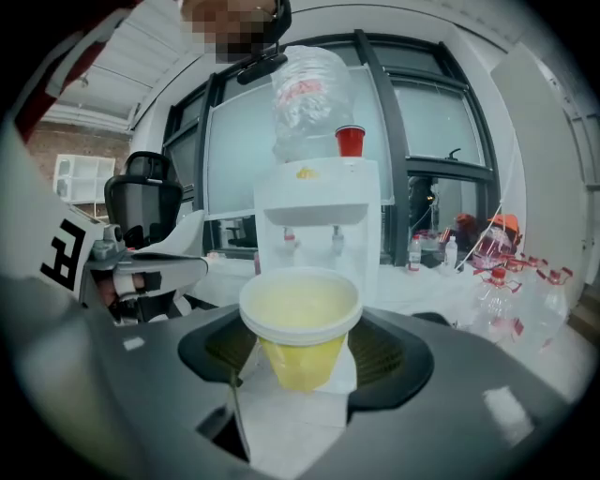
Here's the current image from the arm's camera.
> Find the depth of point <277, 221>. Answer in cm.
It's roughly 36 centimetres from the lens.
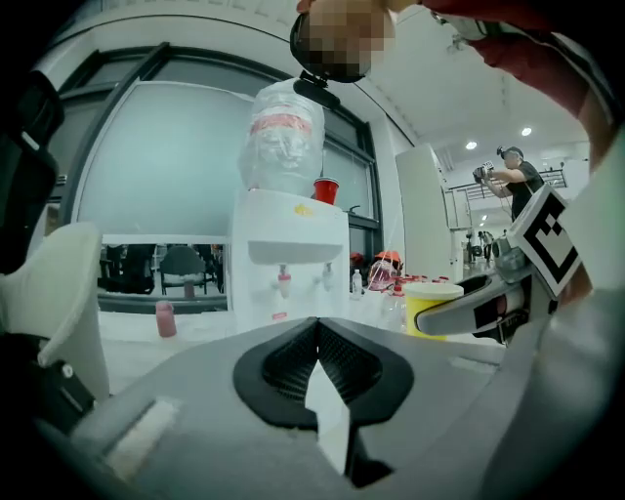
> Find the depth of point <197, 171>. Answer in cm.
It's roughly 71 centimetres from the lens.
